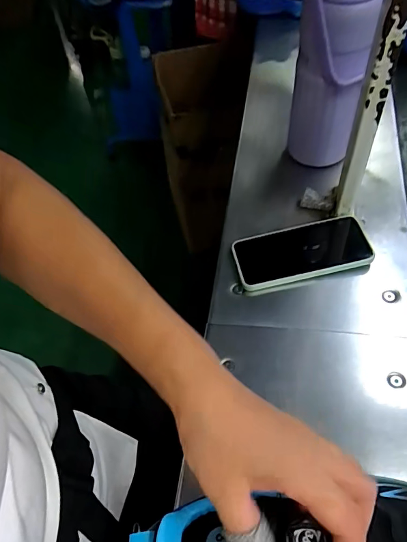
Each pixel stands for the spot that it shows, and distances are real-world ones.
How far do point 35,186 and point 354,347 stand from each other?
1.105 feet

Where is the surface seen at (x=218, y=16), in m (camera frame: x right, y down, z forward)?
(0.051, -0.730, 1.410)

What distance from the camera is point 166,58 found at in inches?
52.39

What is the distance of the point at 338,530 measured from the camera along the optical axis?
0.592 feet

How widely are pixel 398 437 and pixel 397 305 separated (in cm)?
16.1

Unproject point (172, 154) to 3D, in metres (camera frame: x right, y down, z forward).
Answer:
(-0.088, -0.315, 1.285)

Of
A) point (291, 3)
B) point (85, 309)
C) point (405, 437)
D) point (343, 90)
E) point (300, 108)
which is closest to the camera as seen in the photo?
point (85, 309)

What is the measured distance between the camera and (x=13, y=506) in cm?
22.2

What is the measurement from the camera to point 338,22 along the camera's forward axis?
507 mm

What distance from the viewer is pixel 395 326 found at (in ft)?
1.43

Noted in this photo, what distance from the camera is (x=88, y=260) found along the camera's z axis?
0.26 meters

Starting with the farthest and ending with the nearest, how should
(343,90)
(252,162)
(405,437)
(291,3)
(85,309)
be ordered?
(291,3) > (252,162) > (343,90) > (405,437) > (85,309)

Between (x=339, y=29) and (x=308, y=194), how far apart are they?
17.0 centimetres

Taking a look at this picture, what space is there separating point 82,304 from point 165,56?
1.22 meters

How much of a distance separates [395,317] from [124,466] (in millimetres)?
338

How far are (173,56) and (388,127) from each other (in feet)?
2.75

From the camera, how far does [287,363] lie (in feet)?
1.37

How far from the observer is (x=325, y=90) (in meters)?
0.53

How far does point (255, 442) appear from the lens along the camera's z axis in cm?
19.8

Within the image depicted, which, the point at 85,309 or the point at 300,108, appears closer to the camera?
the point at 85,309

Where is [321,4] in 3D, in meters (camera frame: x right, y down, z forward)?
(0.128, -0.273, 0.503)

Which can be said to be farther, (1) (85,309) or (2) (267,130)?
(2) (267,130)

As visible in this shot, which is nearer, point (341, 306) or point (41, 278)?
point (41, 278)
